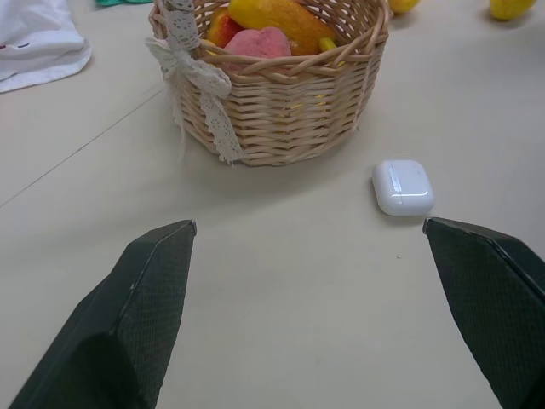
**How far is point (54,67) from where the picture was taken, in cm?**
40.7 cm.

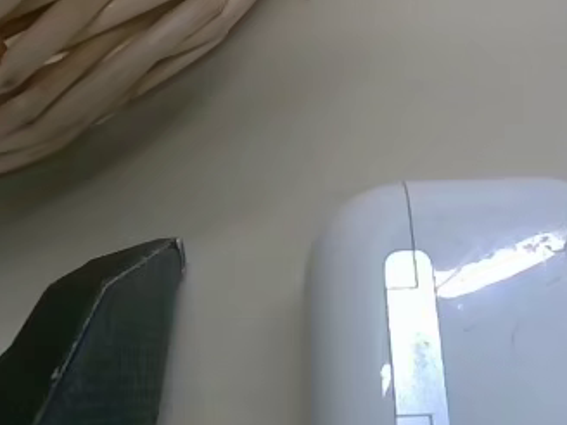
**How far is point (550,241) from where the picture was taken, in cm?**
8.8 cm.

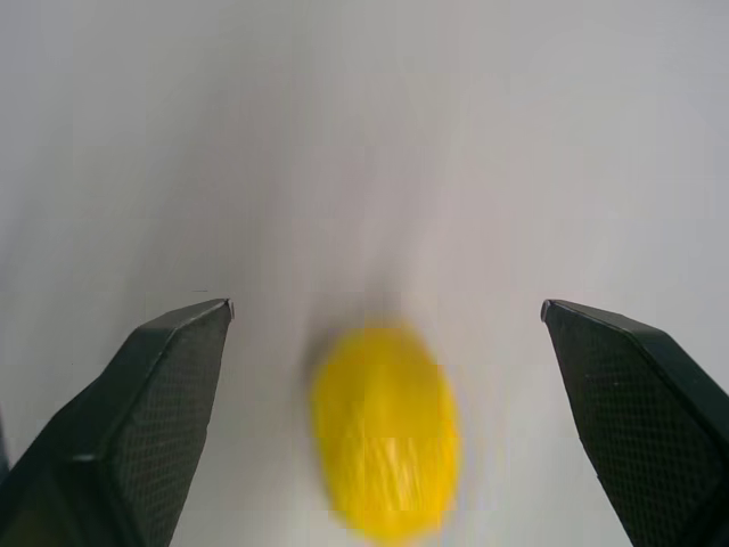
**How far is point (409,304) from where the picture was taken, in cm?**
18.8 cm.

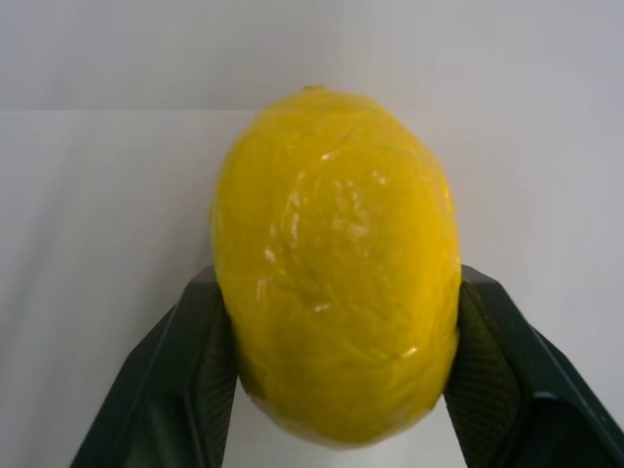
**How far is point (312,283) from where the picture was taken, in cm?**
6.0 cm.

